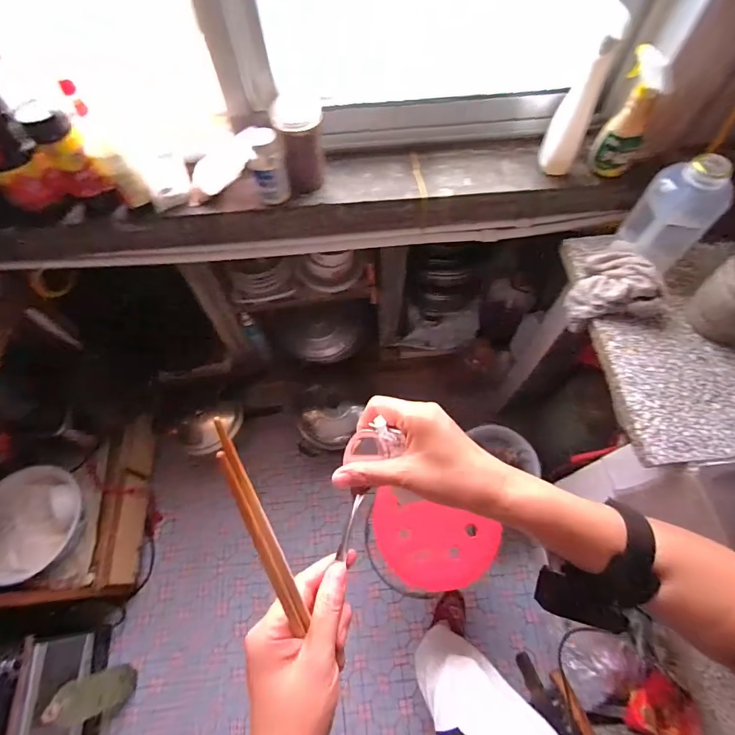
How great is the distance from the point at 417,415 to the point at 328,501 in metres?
1.135

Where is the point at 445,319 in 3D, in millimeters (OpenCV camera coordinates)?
(259, -161, 1379)

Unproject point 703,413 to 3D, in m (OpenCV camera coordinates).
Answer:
(0.579, 0.079, 0.711)

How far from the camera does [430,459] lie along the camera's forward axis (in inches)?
12.96

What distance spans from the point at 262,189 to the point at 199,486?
1.050 meters

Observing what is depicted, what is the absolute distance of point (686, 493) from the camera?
680 millimetres

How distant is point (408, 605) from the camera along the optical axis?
1262mm

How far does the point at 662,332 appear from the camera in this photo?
79.7cm

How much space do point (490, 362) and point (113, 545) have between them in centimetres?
127.4

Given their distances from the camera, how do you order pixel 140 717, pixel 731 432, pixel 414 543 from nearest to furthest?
1. pixel 731 432
2. pixel 414 543
3. pixel 140 717

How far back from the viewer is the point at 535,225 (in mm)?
927

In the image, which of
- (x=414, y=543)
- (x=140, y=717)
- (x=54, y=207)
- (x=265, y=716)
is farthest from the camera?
(x=140, y=717)

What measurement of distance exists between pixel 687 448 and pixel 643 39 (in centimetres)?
71.3

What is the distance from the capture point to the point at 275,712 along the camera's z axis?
0.267m

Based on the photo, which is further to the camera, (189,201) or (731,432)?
(189,201)

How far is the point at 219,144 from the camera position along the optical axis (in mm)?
800

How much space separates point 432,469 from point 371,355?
1155mm

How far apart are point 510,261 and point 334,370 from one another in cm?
69.2

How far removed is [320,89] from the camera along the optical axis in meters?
0.766

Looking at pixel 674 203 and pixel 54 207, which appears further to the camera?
pixel 54 207

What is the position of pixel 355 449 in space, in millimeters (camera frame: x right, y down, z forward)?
(-10, 71, 356)

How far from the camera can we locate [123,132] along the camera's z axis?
71.9cm

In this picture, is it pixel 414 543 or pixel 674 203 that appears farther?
pixel 414 543
